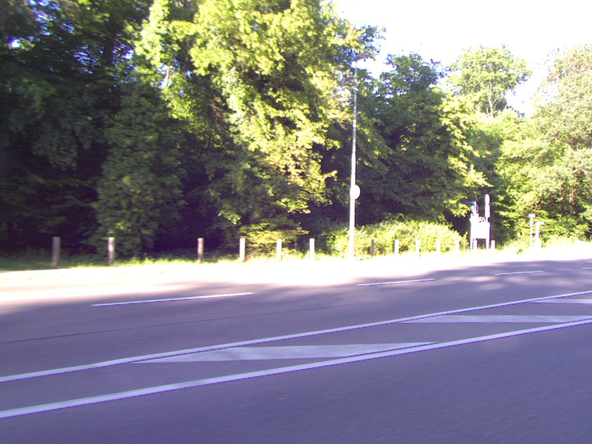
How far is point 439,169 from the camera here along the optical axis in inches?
1158

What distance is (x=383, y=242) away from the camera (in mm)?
24154

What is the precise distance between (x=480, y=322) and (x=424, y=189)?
27.0 metres

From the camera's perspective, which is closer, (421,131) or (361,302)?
(361,302)

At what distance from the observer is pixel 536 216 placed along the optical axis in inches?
1574

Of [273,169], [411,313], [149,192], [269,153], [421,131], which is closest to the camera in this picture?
[411,313]

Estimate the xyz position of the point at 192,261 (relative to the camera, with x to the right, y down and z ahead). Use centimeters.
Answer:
(-375, 139, 1625)

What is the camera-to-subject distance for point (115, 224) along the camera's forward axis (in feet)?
51.1

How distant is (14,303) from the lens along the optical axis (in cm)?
715

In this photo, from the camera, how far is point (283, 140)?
62.1ft

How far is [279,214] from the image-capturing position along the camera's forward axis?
66.1 ft

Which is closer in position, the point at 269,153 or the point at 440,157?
the point at 269,153

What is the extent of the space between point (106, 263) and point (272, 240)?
7.29 metres

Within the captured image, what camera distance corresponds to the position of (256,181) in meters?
20.2

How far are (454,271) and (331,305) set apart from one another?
7.77 meters

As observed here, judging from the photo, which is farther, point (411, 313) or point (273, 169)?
point (273, 169)

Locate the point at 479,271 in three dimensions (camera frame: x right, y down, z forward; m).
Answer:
(5.88, 1.51, 14.77)

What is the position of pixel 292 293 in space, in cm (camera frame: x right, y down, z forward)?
(-8, 138, 912)

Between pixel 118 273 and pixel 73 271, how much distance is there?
1353 millimetres

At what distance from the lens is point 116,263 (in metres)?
14.6

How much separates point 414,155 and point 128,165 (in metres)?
18.7

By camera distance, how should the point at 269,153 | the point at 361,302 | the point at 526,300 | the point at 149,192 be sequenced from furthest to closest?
the point at 269,153 → the point at 149,192 → the point at 526,300 → the point at 361,302

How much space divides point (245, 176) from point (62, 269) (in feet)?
29.4
